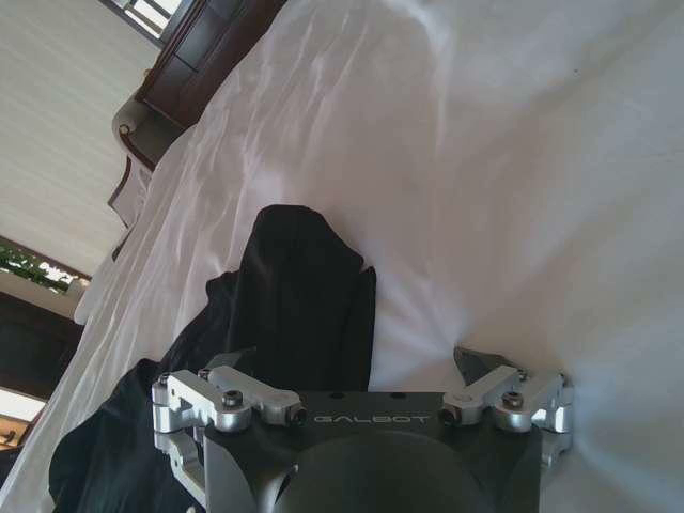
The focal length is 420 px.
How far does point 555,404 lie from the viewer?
0.428ft

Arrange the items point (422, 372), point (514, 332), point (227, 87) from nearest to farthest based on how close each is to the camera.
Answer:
1. point (514, 332)
2. point (422, 372)
3. point (227, 87)

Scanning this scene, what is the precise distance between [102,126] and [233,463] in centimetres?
373.6

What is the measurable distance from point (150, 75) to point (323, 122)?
2675mm

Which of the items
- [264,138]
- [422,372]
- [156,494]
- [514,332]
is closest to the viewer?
[514,332]

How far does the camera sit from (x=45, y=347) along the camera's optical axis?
4195mm

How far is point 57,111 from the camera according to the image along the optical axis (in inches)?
122.02

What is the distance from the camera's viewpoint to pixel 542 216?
17.4 cm

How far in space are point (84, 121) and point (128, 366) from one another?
336.3 centimetres

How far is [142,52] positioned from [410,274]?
3.366 m

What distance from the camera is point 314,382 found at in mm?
228

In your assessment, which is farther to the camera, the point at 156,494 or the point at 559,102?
the point at 156,494

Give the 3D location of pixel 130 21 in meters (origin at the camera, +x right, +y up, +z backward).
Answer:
(-1.361, 1.582, -2.735)

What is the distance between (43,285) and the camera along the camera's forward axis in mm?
4726

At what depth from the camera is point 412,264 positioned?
222 millimetres

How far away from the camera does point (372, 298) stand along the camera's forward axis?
0.230 m

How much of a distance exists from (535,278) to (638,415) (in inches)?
2.30

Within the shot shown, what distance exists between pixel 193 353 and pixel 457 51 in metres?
0.323

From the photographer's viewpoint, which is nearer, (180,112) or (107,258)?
(180,112)

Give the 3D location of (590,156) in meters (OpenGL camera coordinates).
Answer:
(0.103, 0.043, -0.169)

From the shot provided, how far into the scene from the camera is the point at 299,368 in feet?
0.783

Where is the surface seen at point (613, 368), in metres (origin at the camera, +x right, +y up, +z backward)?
(0.085, -0.033, -0.127)

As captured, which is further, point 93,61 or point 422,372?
point 93,61
